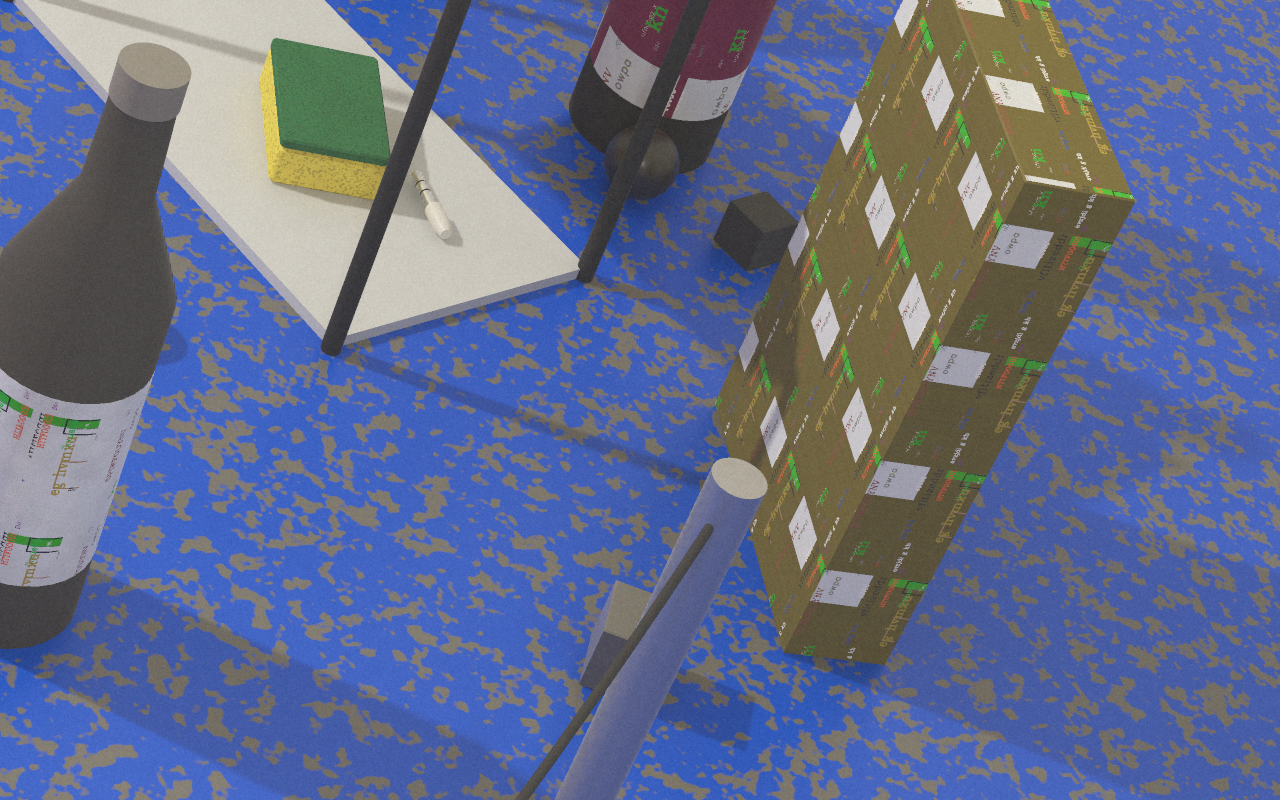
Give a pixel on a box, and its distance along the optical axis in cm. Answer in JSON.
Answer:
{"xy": [917, 312], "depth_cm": 162.2}

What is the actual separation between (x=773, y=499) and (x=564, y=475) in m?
0.107

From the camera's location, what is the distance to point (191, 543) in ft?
5.361

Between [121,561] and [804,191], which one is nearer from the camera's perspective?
[121,561]

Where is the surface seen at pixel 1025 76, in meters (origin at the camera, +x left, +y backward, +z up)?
(-0.179, -1.602, 0.150)

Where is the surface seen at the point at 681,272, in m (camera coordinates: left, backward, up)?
(-0.023, -1.931, 0.071)

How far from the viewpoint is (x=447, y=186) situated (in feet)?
6.251

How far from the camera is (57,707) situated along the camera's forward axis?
152.7cm

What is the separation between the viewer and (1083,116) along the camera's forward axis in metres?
1.592

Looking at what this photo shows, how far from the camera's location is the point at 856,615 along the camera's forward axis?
1.707 metres

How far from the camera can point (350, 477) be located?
1708mm

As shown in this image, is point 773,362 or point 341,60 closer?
point 773,362

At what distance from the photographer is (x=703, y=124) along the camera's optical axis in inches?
78.05

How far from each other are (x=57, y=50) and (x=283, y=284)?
0.692 feet

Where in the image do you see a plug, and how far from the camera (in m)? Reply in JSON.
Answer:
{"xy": [432, 207], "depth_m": 1.870}

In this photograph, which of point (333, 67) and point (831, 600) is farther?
point (333, 67)

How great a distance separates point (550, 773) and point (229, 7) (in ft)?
1.874

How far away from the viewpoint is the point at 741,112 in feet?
6.807

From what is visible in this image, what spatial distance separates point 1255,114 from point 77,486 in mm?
1051
